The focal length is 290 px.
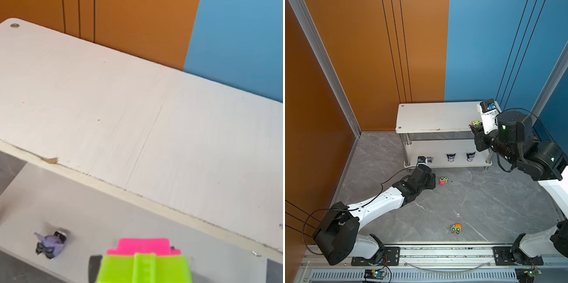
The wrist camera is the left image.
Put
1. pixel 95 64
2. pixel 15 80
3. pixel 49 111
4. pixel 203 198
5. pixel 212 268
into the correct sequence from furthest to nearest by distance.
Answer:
pixel 212 268 → pixel 95 64 → pixel 15 80 → pixel 49 111 → pixel 203 198

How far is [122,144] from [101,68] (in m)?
0.129

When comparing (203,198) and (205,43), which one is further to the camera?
(205,43)

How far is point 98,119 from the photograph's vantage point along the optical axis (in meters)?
0.316

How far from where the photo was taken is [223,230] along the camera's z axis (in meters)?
0.249

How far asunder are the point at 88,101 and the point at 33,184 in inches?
12.57

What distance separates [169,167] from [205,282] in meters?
0.305

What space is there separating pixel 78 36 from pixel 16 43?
0.265 m

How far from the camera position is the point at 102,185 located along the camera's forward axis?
0.271 metres

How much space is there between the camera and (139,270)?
0.238 ft

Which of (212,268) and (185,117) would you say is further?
(212,268)

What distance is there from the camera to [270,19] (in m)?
0.470

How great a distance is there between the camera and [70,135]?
0.297 m

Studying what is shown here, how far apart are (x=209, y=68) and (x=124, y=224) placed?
0.323 meters

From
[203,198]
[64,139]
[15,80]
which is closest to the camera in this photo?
[203,198]

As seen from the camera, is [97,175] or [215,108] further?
[215,108]

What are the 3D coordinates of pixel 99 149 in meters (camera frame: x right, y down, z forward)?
(-0.042, 0.006, 0.289)

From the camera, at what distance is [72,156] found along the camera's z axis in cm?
28.0

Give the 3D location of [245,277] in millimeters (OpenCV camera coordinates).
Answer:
(181, 220, 514)

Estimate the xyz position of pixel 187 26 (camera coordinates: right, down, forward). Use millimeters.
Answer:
(84, -198, 530)

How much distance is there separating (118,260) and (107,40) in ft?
1.943

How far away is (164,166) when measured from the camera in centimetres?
28.5

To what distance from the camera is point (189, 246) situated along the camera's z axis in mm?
538
